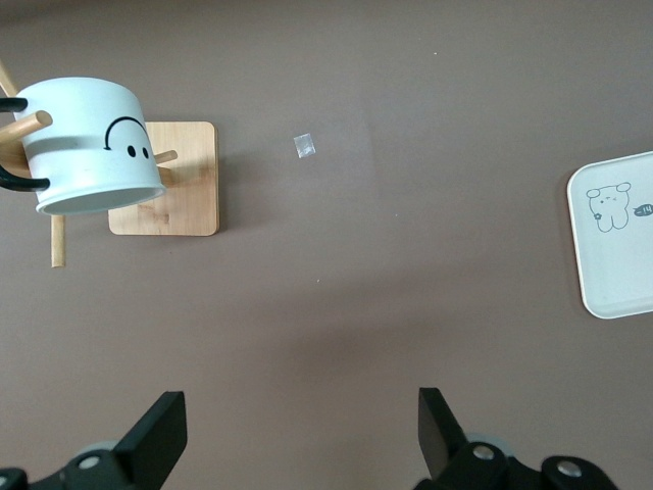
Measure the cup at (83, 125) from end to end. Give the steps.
Physical span ≈ 11.5 cm
Edge pixels: (73, 77), (103, 210)
Span in the image = √((103 - 73)² + (210 - 77)²) = 136 px
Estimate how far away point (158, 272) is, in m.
0.590
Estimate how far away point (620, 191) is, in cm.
54.0
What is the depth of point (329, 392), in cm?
59.5
